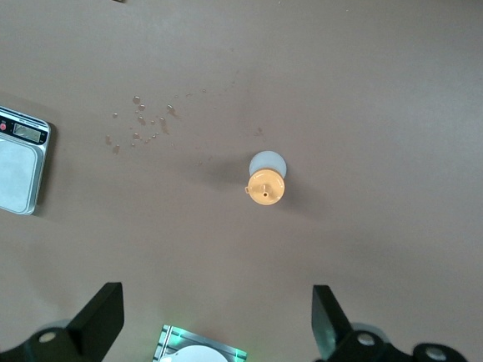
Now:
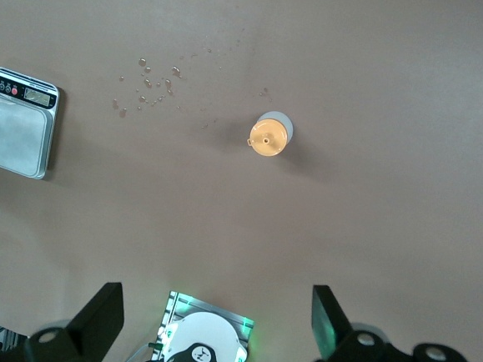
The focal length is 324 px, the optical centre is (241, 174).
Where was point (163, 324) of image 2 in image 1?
[156, 358]
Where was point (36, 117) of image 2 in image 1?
[26, 153]
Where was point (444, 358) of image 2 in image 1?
on the gripper
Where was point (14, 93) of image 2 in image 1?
[3, 129]
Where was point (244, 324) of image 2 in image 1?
[236, 356]
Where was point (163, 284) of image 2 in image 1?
[156, 317]
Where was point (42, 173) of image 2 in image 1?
[31, 209]
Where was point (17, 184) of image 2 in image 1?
[4, 219]
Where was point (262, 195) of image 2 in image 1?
[256, 231]
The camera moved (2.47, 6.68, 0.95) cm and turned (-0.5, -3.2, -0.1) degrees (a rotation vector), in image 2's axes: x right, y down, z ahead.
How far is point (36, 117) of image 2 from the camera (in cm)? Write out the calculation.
Match in image 1: (26, 153)
Lens distortion: small
With the camera's turn undone = (26, 153) rotated by (0.5, 3.2, 0.1) degrees = (51, 151)
Shift in y = 151 - 117 = 34 px
Pixels from centre = 151 - 174 = -23 px
Depth = (focal length · move down - pixels from centre · move ahead) / shift = (324 · 6.68 - (-23) · 0.95) / 34 = (2164.32 - (-21.85)) / 34 = 2186.17 / 34 = 64.3 cm
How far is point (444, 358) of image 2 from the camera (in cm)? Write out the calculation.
Match in image 1: it moves with the camera, so can't triangulate
Depth by eye ≈ 9.2 cm
